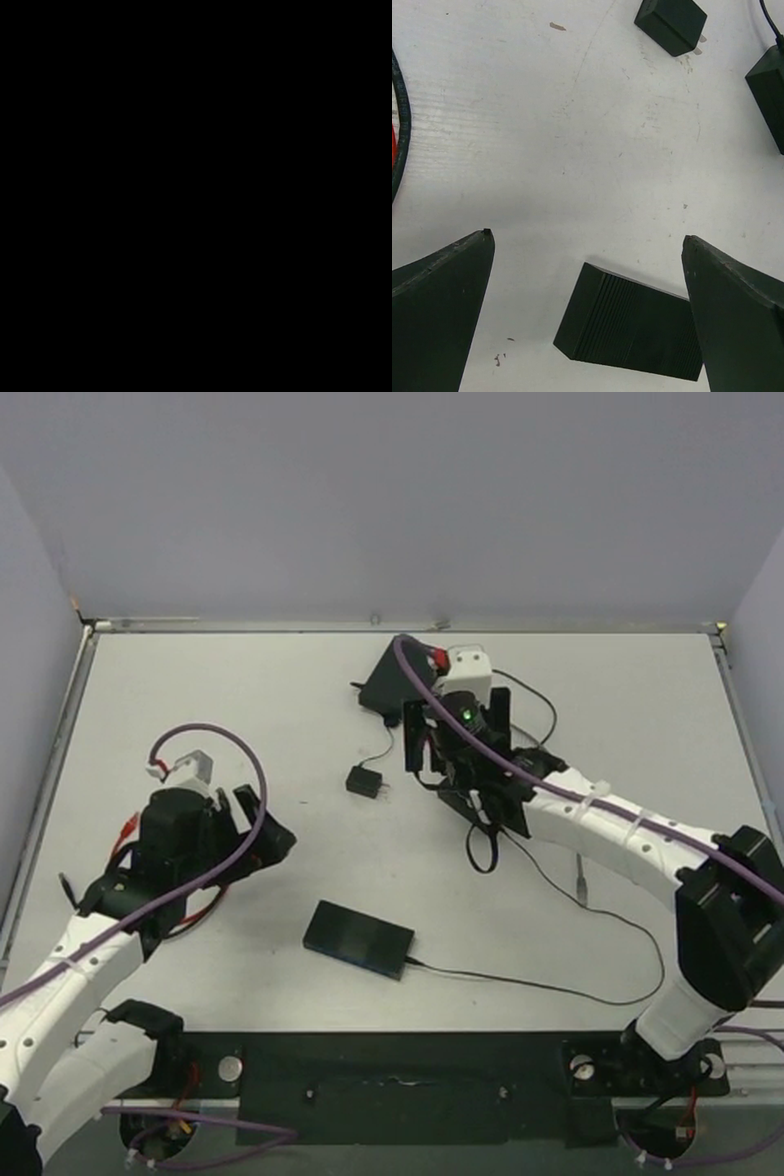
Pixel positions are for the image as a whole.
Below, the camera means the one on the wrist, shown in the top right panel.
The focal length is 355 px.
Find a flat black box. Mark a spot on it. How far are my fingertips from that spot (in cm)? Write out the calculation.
Where the fingertips would meet: pixel (585, 240), depth ~ 14.9 cm
Flat black box: pixel (625, 327), depth ~ 26.8 cm
Ahead = object depth - fingertip depth = 26.8 - 14.9 = 11.9 cm
Right of the fingertips ~ 2.6 cm
Down from the fingertips ~ 8.0 cm
Total distance = sqrt(ahead**2 + right**2 + down**2) = sqrt(11.9**2 + 2.6**2 + 8.0**2) = 14.6 cm
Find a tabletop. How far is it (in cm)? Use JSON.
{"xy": [524, 147], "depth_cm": 24.4}
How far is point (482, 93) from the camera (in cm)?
22.7
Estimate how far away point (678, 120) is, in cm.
31.4
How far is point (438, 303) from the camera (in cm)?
10.1
